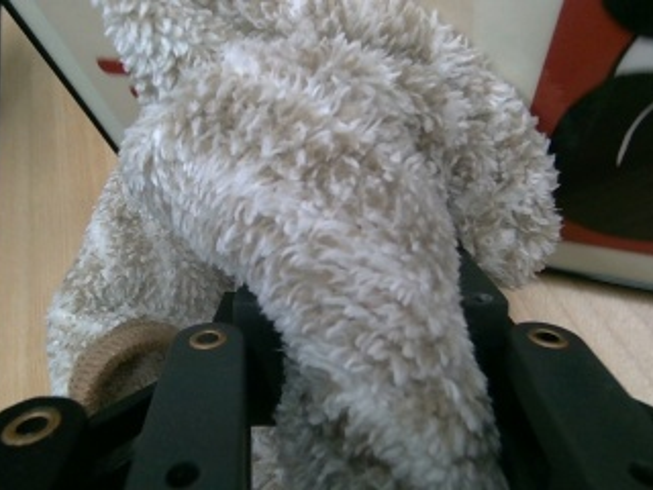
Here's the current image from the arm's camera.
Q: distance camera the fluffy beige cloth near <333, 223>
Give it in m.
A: 0.074 m
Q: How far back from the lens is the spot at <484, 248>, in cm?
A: 10.9 cm
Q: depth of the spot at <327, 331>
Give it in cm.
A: 7.0 cm
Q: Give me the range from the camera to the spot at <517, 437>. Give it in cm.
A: 6.7 cm
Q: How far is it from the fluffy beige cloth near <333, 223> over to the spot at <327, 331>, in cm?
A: 1.8 cm
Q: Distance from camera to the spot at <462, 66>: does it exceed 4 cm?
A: Yes
